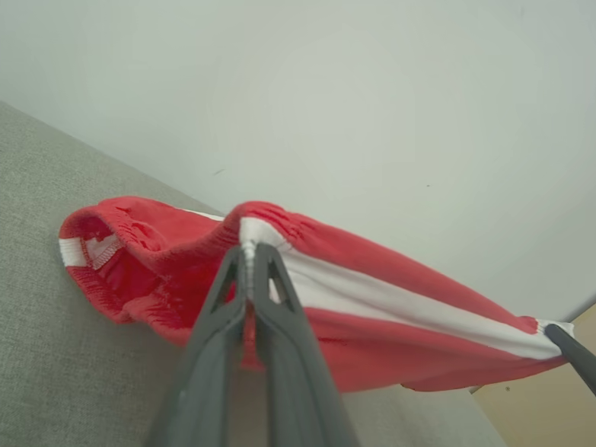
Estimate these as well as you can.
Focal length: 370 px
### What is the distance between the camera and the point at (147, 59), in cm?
Around 50.6 cm

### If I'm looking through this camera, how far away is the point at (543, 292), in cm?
Around 117.1 cm

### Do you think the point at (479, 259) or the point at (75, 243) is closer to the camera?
The point at (75, 243)

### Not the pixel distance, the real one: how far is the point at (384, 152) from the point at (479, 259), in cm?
Around 44.3 cm

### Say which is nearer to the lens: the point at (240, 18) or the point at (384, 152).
The point at (240, 18)

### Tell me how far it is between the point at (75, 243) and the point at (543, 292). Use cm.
Around 129.8 cm

